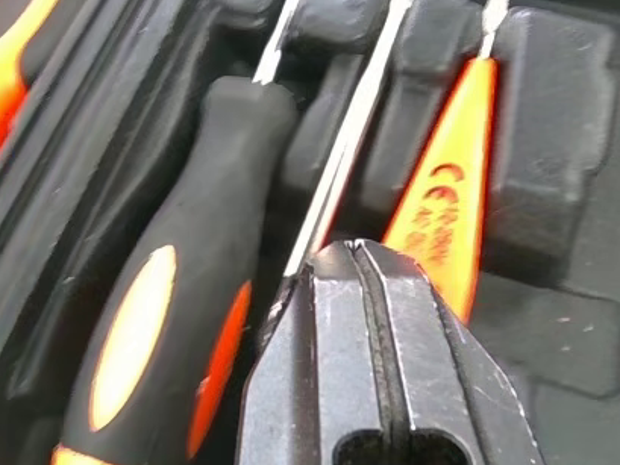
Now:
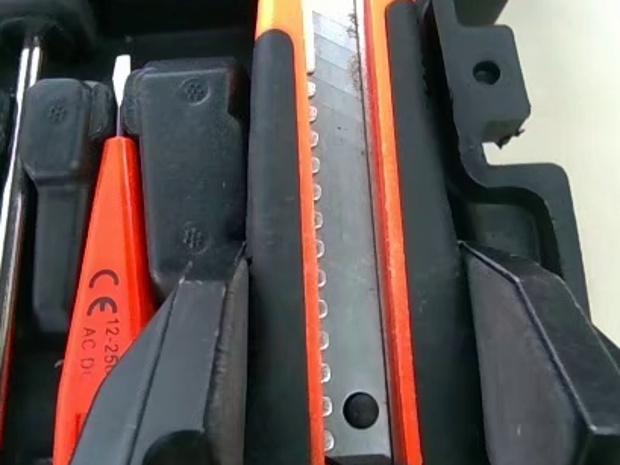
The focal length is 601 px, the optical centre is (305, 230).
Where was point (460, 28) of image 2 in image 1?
out of view
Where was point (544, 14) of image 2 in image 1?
out of view
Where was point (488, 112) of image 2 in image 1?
out of view
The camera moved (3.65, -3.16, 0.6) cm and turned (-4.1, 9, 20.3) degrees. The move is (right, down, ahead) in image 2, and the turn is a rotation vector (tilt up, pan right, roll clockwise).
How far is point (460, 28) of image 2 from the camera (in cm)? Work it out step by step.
In image 1: out of view, so can't triangulate
Depth ≈ 10.8 cm
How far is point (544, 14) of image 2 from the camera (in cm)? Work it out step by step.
In image 1: out of view, so can't triangulate
Depth ≈ 12.5 cm
